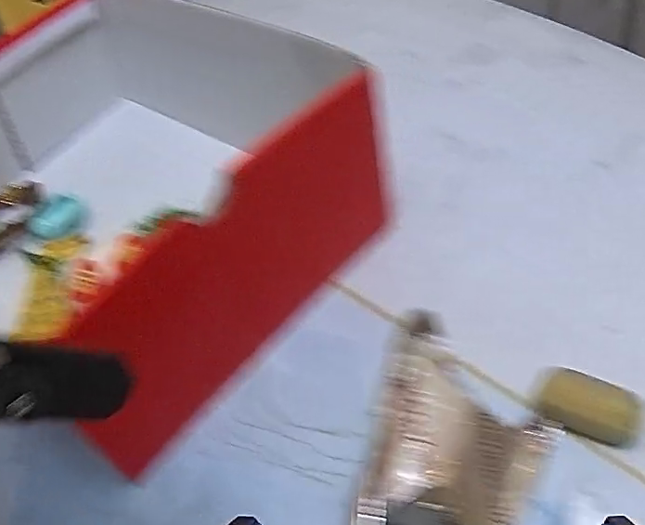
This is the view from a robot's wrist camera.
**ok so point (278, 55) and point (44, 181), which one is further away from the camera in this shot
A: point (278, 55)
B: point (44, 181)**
B

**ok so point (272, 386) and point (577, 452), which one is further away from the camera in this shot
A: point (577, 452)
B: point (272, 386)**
B

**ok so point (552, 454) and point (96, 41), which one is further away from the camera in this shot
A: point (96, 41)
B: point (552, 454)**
A

